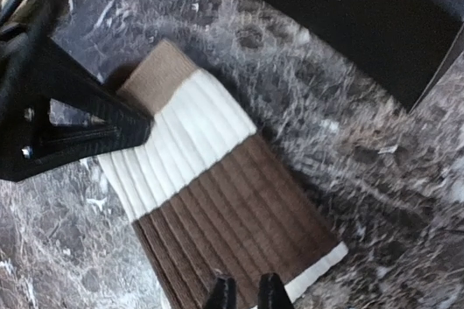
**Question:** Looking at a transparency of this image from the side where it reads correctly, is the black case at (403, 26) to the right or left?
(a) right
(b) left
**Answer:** (a) right

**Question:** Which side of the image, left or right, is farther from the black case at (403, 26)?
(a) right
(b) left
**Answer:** (b) left

